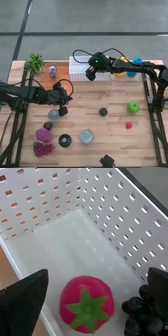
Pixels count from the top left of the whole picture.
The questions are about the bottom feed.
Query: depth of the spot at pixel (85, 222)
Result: The spot at pixel (85, 222) sits about 271 millimeters away.
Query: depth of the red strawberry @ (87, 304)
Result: The red strawberry @ (87, 304) sits about 140 millimeters away.
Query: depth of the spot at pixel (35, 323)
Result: The spot at pixel (35, 323) sits about 89 millimeters away.
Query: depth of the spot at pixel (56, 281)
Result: The spot at pixel (56, 281) sits about 225 millimeters away.
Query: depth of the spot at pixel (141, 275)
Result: The spot at pixel (141, 275) sits about 224 millimeters away.
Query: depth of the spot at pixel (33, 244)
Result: The spot at pixel (33, 244) sits about 246 millimeters away.
